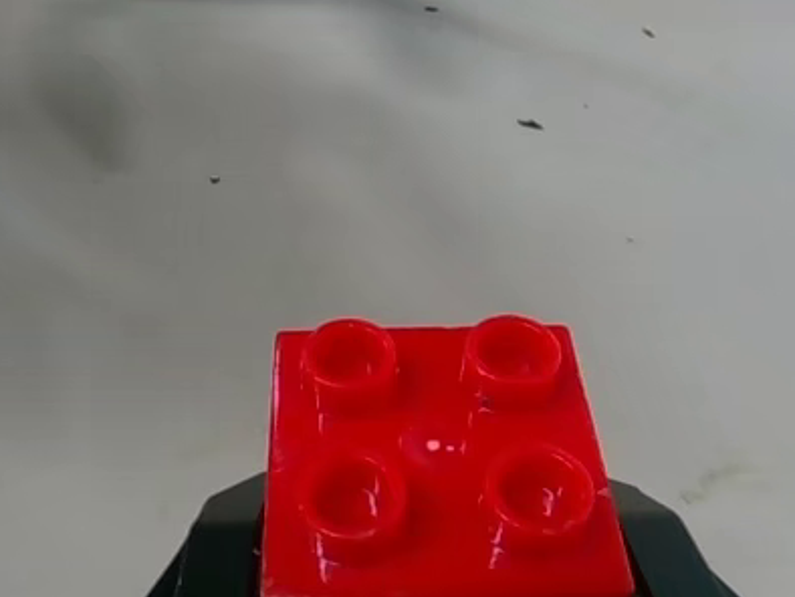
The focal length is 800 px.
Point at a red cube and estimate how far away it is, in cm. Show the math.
Pixel: (444, 587)
Edges: (265, 530), (616, 522)
Apparent size = √((616 - 265)² + (530 - 522)²) = 351 px
Real size ≈ 3.1 cm
Distance from the camera = focal length × real size / apparent size = 800 × 3.1 / 351 = 7.1 cm
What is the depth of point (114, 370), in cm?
13.9
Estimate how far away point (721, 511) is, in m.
0.121
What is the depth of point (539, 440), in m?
0.075
